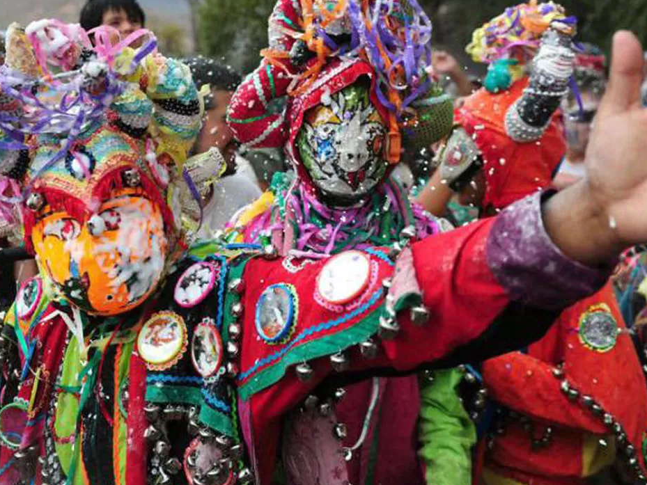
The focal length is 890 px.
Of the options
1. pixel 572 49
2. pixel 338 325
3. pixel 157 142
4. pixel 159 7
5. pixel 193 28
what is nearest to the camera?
pixel 338 325

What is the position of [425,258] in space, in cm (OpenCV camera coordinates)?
(16, 2, 138)

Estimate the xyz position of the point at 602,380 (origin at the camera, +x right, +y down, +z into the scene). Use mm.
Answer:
(849, 423, 2763)

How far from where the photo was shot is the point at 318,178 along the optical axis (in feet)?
7.69

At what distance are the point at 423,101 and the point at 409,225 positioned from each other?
34 cm

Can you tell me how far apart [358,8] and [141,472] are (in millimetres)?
1260

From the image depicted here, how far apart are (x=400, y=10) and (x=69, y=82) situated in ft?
3.26

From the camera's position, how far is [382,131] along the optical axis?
232 centimetres

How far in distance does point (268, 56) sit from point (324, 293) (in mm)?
1110

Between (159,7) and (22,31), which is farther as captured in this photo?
(159,7)

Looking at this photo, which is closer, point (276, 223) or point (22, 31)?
point (22, 31)

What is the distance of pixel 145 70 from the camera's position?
1.73 m

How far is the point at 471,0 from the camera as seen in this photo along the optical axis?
2262 centimetres

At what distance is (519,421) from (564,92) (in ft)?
3.57

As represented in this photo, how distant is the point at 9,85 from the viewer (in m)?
1.65

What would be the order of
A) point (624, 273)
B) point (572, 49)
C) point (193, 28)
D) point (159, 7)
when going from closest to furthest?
point (572, 49)
point (624, 273)
point (193, 28)
point (159, 7)

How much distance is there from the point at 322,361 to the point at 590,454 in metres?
1.68

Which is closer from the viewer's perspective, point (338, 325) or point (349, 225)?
point (338, 325)

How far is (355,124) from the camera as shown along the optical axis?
2.28m

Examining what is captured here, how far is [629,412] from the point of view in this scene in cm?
278

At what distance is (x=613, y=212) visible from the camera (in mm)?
1201

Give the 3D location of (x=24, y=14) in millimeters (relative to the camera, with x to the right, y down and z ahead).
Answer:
(-11432, -8743, 33221)

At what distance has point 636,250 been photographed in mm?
3933
